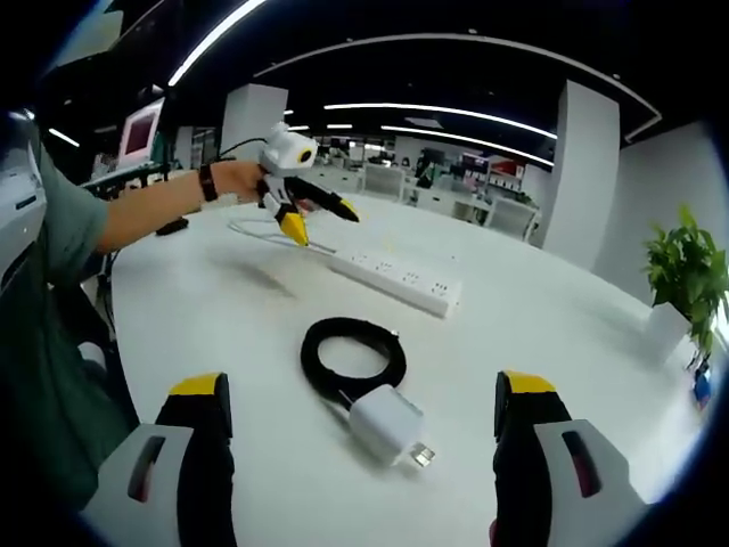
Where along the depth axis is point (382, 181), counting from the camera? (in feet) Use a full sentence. As far as I can tell, point (382, 181) is 7.8 feet from the camera.
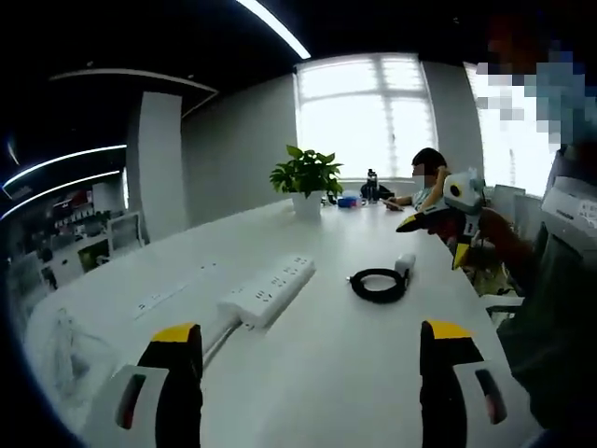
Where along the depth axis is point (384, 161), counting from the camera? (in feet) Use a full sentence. As far as I can tell, point (384, 161) is 6.9 feet from the camera.
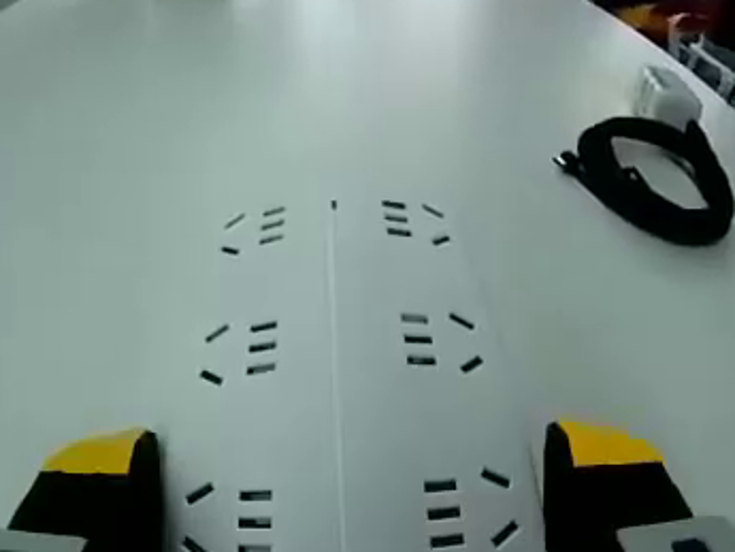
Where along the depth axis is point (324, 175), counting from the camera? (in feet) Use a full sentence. As far as I can tell, point (324, 175) is 0.7 feet from the camera.
